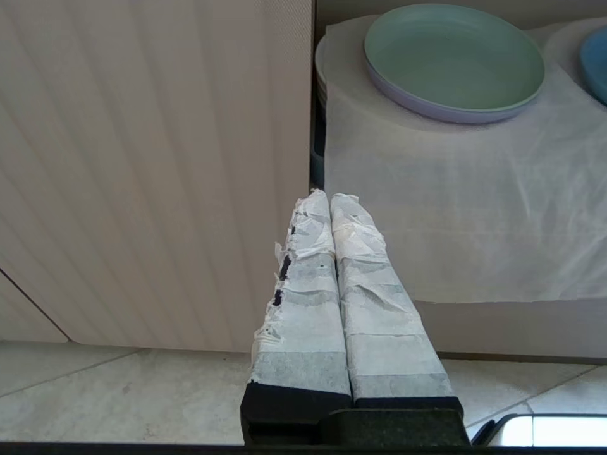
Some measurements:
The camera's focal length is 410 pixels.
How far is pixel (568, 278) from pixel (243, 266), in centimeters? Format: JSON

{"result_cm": 37.7}

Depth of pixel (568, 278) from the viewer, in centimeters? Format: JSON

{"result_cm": 47.8}

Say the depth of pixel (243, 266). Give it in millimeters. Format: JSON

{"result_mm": 482}

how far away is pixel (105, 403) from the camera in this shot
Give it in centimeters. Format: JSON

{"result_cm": 67.0}

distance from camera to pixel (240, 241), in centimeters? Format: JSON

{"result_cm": 44.5}

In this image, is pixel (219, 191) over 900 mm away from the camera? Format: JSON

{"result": false}

